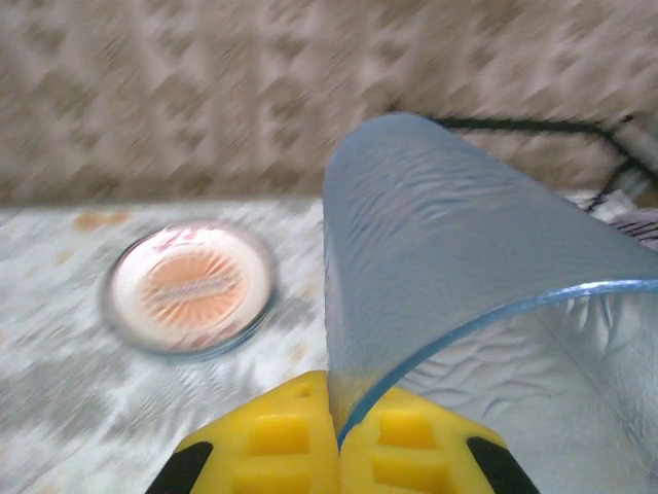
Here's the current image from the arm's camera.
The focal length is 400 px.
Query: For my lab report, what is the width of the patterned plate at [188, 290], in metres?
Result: 0.194 metres
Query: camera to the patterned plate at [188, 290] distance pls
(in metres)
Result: 0.494 metres
